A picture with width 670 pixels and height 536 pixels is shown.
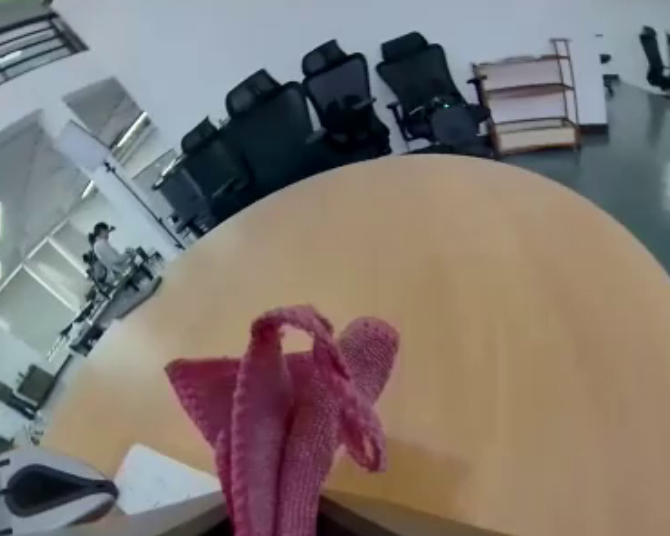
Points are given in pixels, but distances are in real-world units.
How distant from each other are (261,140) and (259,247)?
5.265 feet

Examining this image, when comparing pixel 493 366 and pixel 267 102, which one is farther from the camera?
pixel 267 102

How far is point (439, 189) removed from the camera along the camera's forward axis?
0.40 m

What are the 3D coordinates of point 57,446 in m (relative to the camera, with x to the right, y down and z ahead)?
(-0.556, 0.321, 0.294)

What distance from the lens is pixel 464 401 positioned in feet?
0.52

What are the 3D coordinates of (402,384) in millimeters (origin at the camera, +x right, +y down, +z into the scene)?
(50, 79, 182)

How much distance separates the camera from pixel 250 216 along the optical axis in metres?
0.68

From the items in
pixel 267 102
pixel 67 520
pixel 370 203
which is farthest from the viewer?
pixel 267 102

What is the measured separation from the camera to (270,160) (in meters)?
1.89

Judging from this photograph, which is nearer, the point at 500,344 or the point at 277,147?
the point at 500,344

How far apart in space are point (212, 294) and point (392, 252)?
0.971 feet

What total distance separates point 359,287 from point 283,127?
176.2 centimetres

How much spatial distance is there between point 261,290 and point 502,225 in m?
0.29

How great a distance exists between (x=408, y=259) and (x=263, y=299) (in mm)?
181

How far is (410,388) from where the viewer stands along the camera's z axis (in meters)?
0.18

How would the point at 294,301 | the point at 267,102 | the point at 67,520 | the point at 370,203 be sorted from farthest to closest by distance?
the point at 267,102 → the point at 370,203 → the point at 294,301 → the point at 67,520

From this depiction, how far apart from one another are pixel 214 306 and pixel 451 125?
1.97 meters

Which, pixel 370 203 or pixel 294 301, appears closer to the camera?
pixel 294 301

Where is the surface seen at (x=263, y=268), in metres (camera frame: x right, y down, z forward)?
(-0.108, -0.001, 0.416)

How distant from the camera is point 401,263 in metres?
0.29

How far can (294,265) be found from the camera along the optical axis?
1.258ft

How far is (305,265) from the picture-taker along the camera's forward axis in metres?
0.37

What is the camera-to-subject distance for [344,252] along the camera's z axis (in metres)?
0.35
